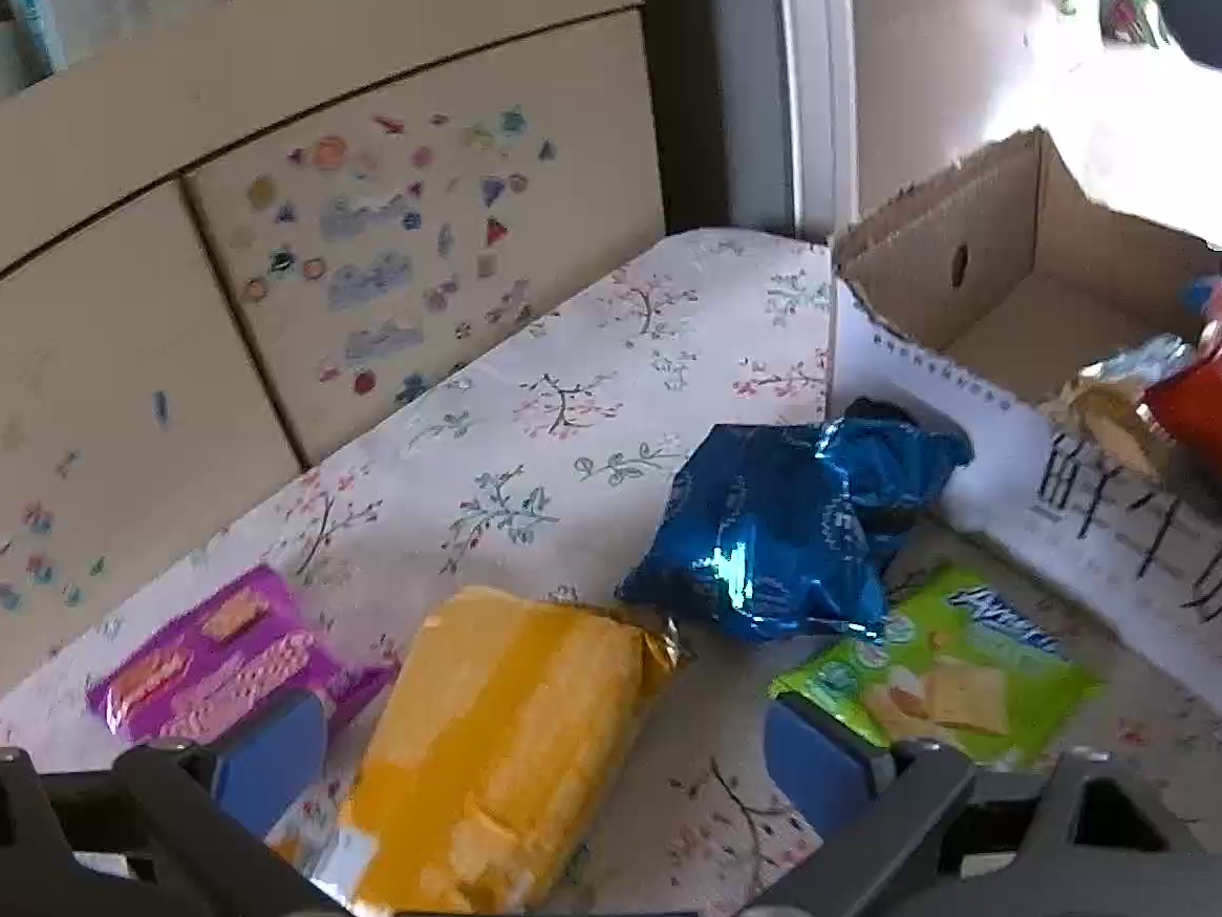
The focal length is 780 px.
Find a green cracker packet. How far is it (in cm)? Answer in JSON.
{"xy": [944, 683], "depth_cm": 18.8}
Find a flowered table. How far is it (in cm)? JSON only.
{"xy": [556, 421], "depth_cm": 32.9}
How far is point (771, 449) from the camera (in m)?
0.211
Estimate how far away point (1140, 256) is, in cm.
27.0
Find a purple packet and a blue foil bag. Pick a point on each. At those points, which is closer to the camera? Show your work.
Purple packet: pixel (231, 662), depth ≈ 22.8 cm
Blue foil bag: pixel (776, 536), depth ≈ 19.9 cm
Compare the depths: 19.9 < 22.8
Closer to the camera: blue foil bag
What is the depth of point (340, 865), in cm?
15.4
